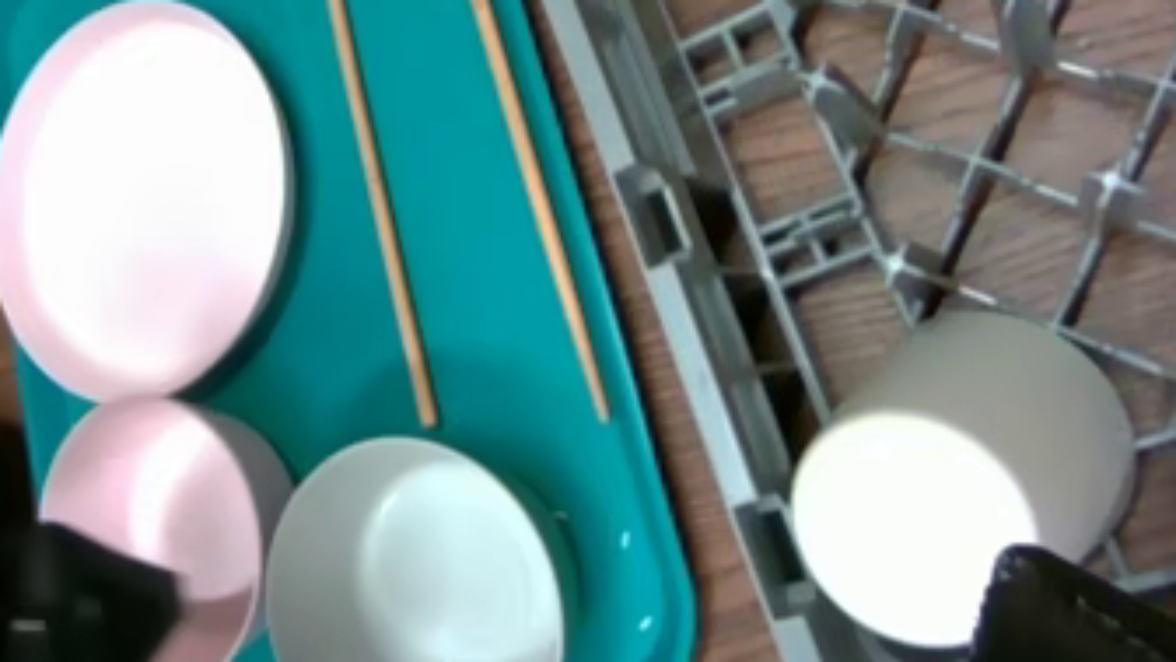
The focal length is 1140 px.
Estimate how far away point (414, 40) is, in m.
0.475
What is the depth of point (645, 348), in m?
0.412
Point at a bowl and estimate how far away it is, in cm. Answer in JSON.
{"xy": [418, 618], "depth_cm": 44.2}
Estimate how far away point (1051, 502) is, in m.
0.253
